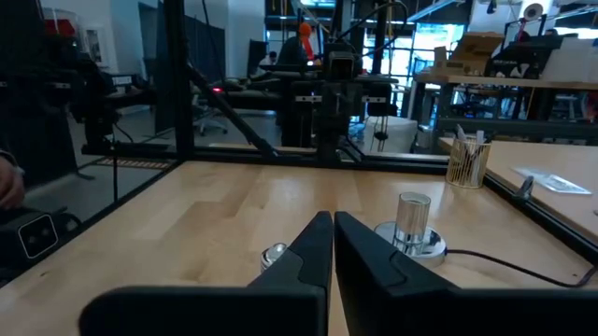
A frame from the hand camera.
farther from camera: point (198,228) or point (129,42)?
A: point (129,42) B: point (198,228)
A
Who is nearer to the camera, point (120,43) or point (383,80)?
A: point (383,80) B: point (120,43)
A
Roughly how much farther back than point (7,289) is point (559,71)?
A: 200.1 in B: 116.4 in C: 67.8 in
C
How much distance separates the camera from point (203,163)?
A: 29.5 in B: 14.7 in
A
